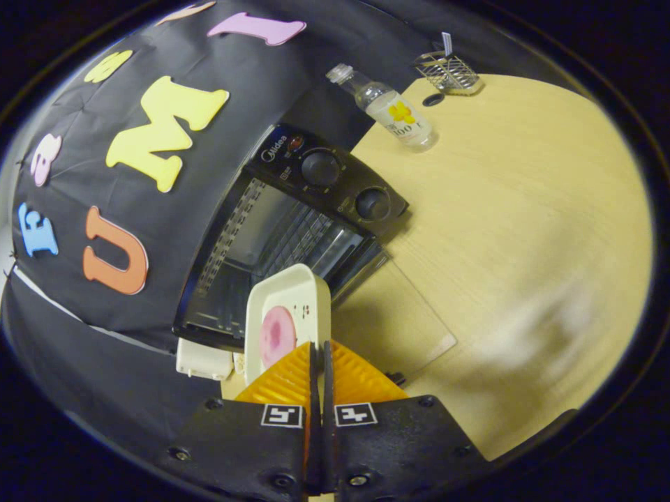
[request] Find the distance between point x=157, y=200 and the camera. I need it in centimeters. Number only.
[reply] 47.1
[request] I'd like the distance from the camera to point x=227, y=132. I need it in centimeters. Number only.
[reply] 46.3
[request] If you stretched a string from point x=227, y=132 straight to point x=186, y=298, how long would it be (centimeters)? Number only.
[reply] 49.7
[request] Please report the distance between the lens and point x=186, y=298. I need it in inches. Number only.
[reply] 9.2
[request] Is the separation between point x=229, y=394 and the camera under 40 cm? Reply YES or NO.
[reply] NO
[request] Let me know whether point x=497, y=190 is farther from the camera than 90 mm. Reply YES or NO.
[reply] YES
